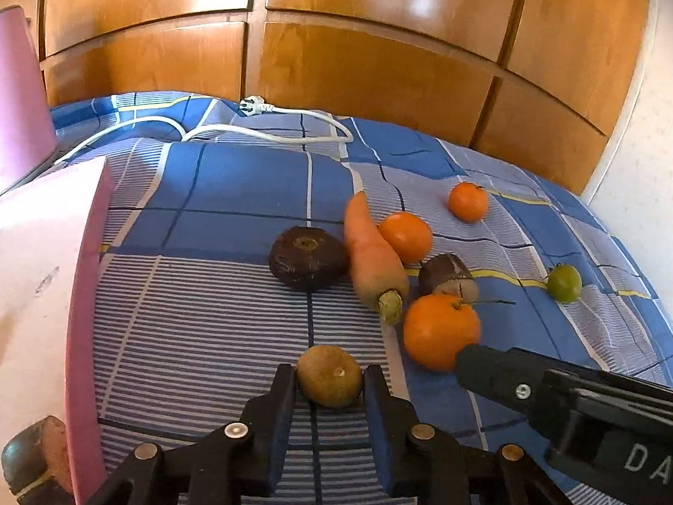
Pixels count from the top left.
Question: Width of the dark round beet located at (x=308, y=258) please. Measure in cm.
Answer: 4.1 cm

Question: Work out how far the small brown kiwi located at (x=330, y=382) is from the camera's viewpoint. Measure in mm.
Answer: 112 mm

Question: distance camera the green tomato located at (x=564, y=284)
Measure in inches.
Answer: 7.5 in

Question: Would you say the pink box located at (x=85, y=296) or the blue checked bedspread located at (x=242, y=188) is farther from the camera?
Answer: the blue checked bedspread

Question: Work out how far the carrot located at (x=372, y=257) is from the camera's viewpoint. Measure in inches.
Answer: 6.3 in

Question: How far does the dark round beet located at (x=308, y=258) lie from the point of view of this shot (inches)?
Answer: 6.2 in

